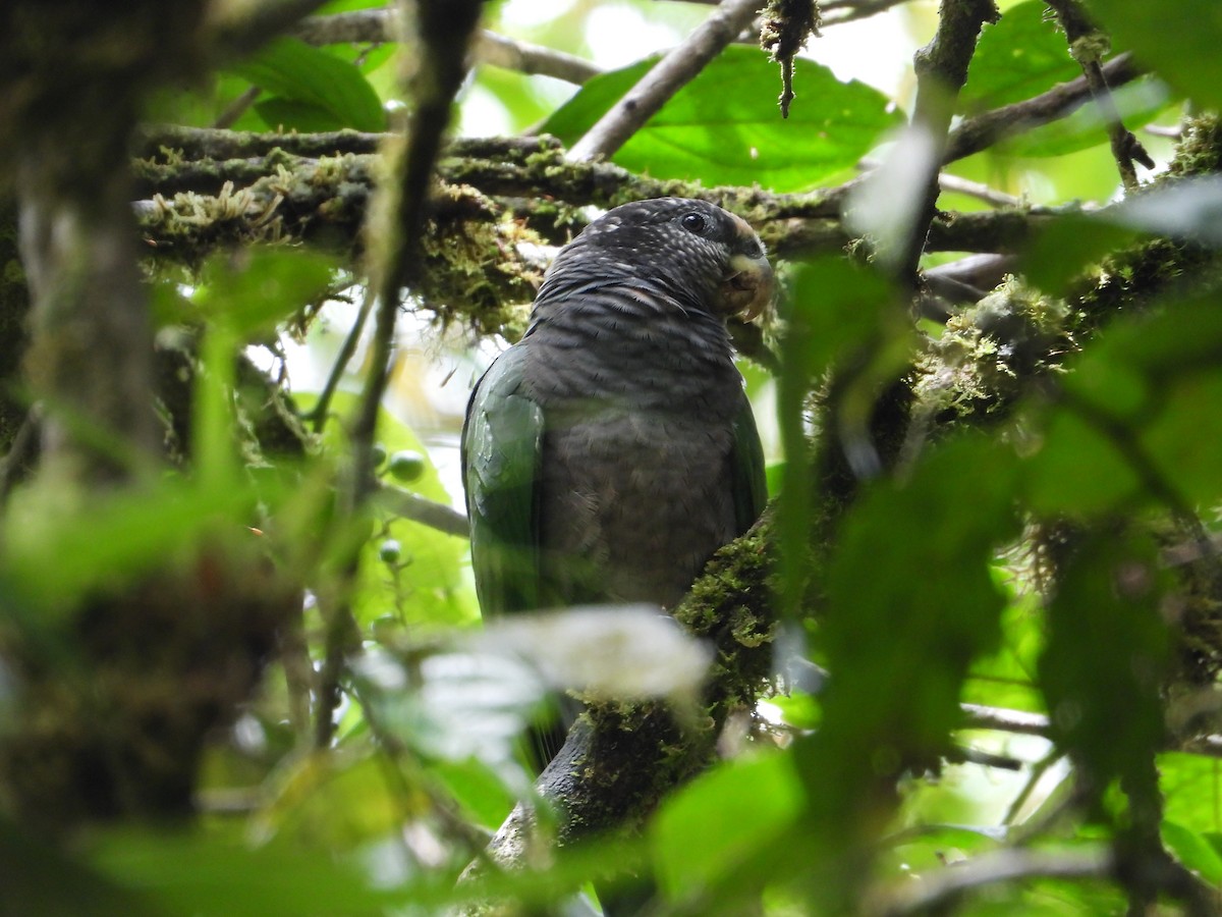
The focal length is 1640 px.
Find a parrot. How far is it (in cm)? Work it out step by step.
Position in the image: (617, 417)
Edges: (539, 764), (701, 202)
Apparent size = sqrt((701 - 539)^2 + (764 - 202)^2) = 585 px
Physical size ≈ 22.7 cm
Distance = focal length * physical size / apparent size = 1640 * 22.7 / 585 = 63.6 cm
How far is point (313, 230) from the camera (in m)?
0.63
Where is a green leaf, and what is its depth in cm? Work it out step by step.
Position in the image: (740, 123)
Edges: (548, 121), (894, 126)
Apparent size = sqrt((894 - 548)^2 + (126 - 121)^2) = 346 px
Physical size ≈ 15.3 cm
Distance = focal length * physical size / apparent size = 1640 * 15.3 / 346 = 72.5 cm
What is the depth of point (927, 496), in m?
0.34
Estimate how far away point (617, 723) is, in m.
0.52
